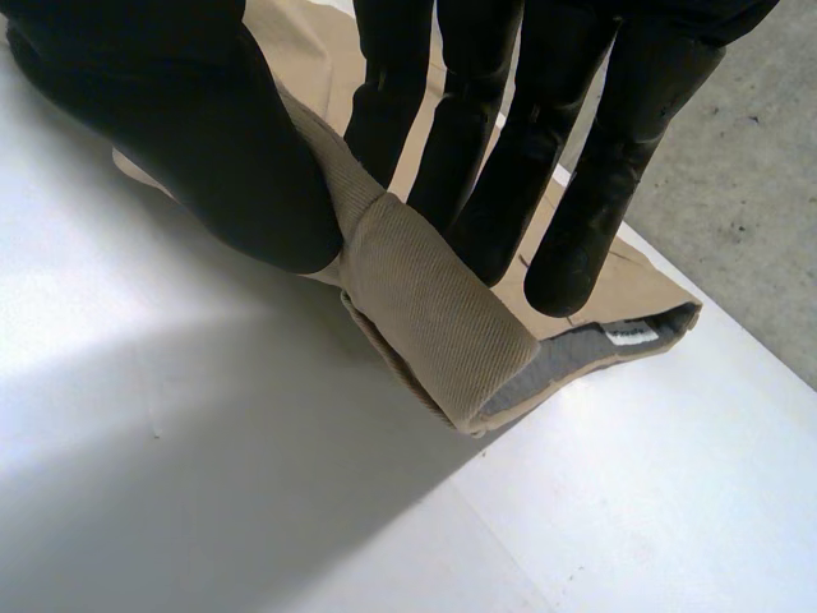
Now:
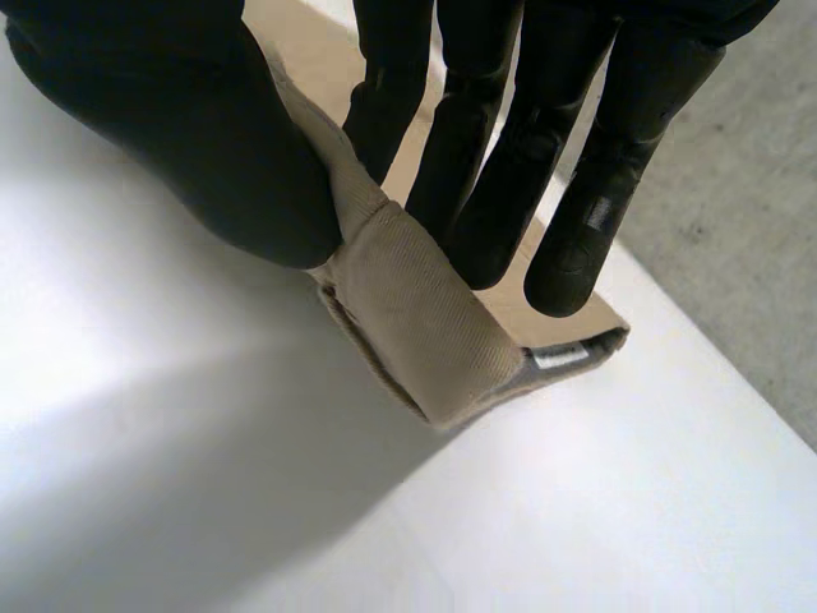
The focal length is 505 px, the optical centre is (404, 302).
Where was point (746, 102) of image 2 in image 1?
[782, 91]
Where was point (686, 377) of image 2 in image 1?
[753, 382]
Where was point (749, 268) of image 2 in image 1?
[801, 264]
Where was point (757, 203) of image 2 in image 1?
[804, 195]
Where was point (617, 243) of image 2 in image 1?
[650, 245]
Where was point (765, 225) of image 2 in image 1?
[815, 217]
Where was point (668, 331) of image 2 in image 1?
[722, 335]
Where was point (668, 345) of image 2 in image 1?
[727, 349]
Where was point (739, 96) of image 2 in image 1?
[775, 85]
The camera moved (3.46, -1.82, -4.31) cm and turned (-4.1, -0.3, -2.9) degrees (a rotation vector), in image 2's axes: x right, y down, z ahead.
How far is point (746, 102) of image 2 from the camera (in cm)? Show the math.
Match in image 1: (782, 91)
Lens distortion: small
Without the rotation = (782, 91) rotated by (4.1, 0.3, 2.9) degrees = (810, 67)
Shift in x = 810 - 746 = 64 px
Pixels from centre = 810 - 404 = 406 px
Depth = (focal length · move right - pixels from centre · move ahead) / shift = (505 · 3.46 - 406 · (-4.31)) / 64 = (1747.3 - (-1749.86)) / 64 = 3497.16 / 64 = 54.6 cm
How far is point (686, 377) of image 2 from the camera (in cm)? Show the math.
Match in image 1: (753, 382)
Lens distortion: small
Without the rotation = (753, 382) rotated by (4.1, 0.3, 2.9) degrees = (750, 363)
Shift in x = 750 - 686 = 64 px
Pixels from centre = 750 - 404 = 346 px
Depth = (focal length · move right - pixels from centre · move ahead) / shift = (505 · 3.46 - 346 · (-4.31)) / 64 = (1747.3 - (-1491.26)) / 64 = 3238.56 / 64 = 50.6 cm
